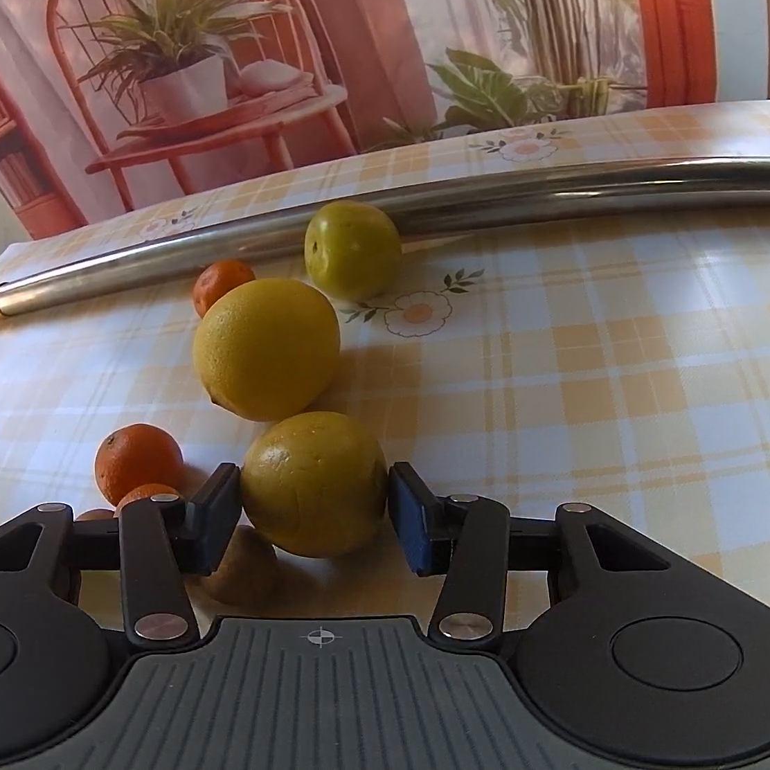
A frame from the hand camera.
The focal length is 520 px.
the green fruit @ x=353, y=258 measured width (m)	0.047
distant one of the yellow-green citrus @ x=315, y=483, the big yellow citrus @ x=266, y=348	big yellow citrus
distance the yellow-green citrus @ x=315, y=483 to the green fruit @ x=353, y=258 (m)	0.127
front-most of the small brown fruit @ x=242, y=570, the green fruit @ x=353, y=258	small brown fruit
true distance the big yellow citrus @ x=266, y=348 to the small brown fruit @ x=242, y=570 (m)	0.078
